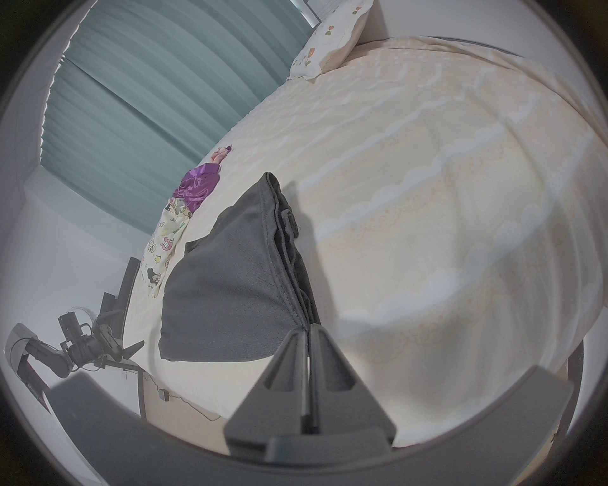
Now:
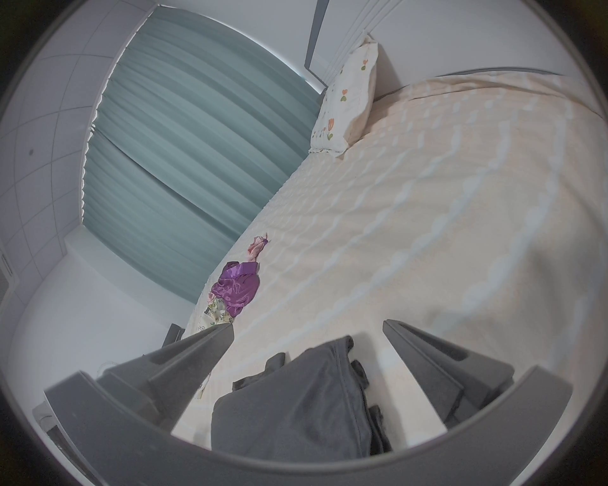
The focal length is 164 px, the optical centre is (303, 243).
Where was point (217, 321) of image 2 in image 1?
[176, 215]
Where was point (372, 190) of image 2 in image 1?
[327, 99]
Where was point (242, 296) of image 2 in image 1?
[201, 190]
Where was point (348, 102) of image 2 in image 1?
[332, 37]
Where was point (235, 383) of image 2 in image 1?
[187, 245]
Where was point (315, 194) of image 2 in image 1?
[282, 107]
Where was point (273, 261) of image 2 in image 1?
[234, 159]
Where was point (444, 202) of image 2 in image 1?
[371, 101]
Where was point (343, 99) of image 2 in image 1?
[328, 33]
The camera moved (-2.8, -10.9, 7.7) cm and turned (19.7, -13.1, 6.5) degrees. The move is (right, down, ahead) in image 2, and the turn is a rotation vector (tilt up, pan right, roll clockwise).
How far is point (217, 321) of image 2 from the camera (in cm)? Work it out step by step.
Same point in image 1: (176, 215)
Lens distortion: too large to triangulate
Estimated depth ~ 40.6 cm
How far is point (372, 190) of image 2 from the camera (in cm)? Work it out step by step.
Same point in image 1: (327, 99)
Lens distortion: too large to triangulate
Estimated depth ~ 26.4 cm
